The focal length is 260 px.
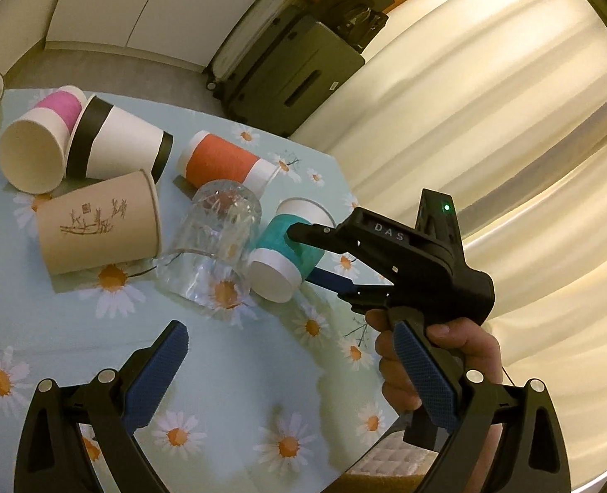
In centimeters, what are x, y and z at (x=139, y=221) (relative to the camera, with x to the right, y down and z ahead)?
(-10.2, -1.6, 13.7)

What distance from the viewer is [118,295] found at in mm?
155

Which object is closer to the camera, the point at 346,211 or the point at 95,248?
the point at 95,248

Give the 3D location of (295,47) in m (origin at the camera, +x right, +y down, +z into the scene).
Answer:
(-0.022, -0.771, 0.778)

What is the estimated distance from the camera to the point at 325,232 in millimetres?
203

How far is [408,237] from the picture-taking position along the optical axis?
0.542ft

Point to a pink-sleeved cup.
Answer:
[40, 146]

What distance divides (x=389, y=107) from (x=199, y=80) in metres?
0.972

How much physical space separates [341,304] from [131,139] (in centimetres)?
29.9

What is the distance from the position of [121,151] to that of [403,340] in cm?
22.4

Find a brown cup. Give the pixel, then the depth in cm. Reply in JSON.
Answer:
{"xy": [99, 227], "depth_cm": 11.9}

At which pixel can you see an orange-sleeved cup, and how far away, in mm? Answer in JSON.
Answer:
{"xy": [226, 164], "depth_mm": 220}

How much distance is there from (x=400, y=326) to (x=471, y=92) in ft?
3.250

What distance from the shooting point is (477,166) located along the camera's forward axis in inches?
25.91

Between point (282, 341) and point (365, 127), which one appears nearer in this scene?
point (282, 341)

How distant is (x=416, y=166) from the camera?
0.856m

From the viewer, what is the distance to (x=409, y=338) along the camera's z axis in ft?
0.312

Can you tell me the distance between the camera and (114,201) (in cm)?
12.7

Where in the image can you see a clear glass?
(213, 248)

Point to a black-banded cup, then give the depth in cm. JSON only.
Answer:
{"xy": [120, 146], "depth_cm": 15.2}

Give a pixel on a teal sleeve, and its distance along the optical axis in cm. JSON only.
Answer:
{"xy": [282, 250], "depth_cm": 22.0}

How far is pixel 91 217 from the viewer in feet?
0.380

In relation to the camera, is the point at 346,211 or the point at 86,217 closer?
the point at 86,217
